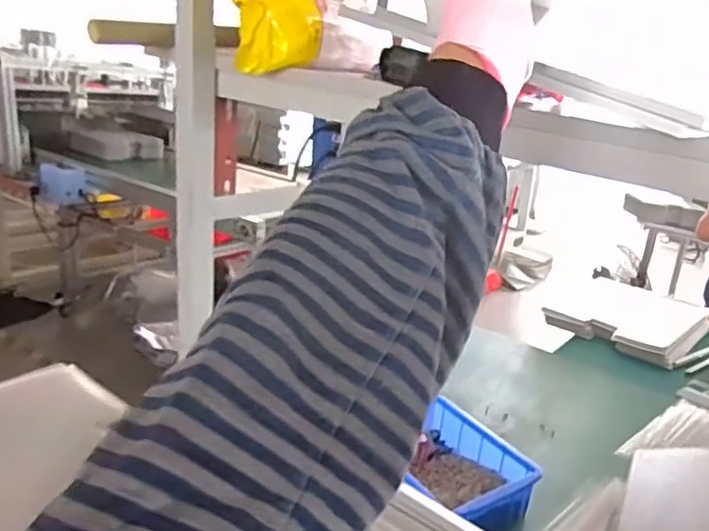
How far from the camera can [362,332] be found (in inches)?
9.58

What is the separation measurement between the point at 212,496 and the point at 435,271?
0.12 m

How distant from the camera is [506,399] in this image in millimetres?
1132

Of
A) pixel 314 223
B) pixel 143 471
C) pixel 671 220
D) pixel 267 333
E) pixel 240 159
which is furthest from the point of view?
pixel 671 220

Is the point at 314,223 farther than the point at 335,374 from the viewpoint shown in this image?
Yes

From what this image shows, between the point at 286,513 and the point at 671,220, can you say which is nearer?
the point at 286,513

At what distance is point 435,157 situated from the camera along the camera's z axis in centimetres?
27.9

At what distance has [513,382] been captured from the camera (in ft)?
4.02

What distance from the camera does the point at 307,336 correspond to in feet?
0.77

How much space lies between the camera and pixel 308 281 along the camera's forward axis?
0.807 ft

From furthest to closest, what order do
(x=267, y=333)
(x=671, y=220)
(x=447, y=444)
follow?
(x=671, y=220) → (x=447, y=444) → (x=267, y=333)

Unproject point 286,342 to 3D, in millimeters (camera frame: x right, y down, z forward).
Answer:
(-23, 28, 231)

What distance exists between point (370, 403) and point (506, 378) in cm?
107.7

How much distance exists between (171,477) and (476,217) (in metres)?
0.17

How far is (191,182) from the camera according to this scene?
77.6 cm

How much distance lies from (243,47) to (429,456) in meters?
0.59

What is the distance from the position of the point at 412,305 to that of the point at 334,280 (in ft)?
0.11

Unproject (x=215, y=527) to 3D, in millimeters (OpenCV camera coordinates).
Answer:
(-40, 78, 190)

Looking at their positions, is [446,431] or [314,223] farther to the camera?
[446,431]

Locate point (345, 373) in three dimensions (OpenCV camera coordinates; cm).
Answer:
(-0.2, 4.1, 23.7)

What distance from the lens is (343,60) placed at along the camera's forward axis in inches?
28.61

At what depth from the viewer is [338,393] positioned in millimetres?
233

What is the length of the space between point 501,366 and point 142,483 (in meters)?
1.17
